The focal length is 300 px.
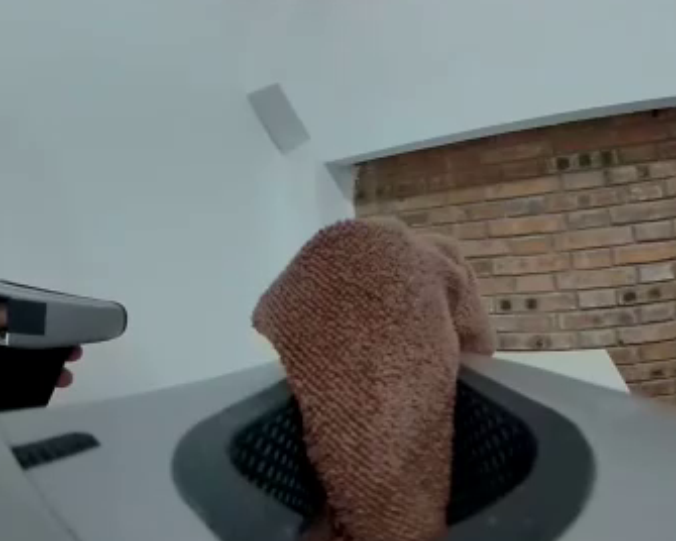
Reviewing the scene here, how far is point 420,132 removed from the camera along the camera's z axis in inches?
32.90

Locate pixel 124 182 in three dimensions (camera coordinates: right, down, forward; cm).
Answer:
(-56.4, -20.2, 70.4)

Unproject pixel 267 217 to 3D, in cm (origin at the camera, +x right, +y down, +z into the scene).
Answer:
(-25.2, -18.4, 106.5)

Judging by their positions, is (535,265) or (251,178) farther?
(251,178)

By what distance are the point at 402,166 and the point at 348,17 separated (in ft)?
2.162

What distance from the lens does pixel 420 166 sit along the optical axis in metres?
1.001

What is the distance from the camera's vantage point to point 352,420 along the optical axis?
0.257ft

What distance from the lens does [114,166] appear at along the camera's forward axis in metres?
0.680

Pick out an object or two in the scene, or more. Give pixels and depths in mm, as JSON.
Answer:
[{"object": "brown terry cloth", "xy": [378, 356], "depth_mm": 75}]

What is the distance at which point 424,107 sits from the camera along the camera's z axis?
2.686 feet

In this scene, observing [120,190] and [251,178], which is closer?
[120,190]

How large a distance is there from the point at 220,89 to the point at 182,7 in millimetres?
323

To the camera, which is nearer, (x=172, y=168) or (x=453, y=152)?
(x=172, y=168)

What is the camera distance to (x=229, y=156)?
0.940m

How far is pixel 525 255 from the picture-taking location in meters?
0.828

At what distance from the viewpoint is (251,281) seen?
101.3 centimetres

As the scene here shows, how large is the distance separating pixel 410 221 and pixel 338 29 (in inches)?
32.60

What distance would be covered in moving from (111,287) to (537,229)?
1.182 meters
